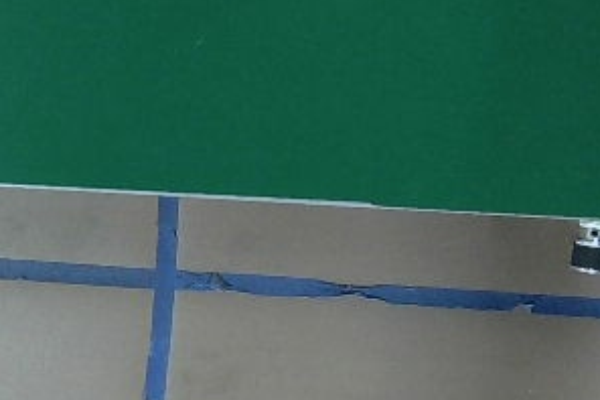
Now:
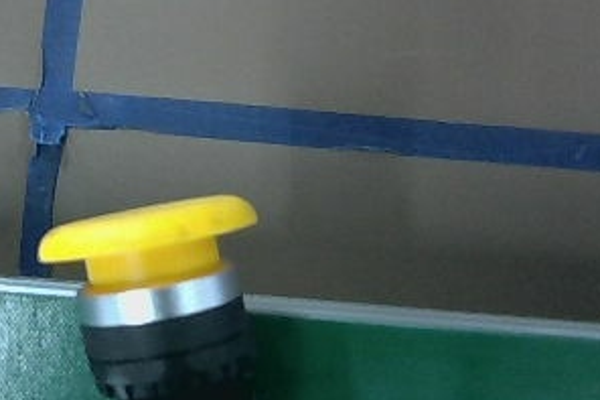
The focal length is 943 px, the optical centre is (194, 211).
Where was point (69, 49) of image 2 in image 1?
out of view
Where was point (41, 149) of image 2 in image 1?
out of view
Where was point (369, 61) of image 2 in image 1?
out of view
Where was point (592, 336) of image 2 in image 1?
out of view
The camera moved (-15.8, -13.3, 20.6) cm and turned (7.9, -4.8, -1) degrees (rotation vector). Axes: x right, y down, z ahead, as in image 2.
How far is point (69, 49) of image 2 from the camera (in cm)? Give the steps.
Same point in image 1: out of view, so can't triangulate
Estimated depth ~ 26.3 cm
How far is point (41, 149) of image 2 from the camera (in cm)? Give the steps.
Same point in image 1: out of view, so can't triangulate
Estimated depth ~ 26.3 cm
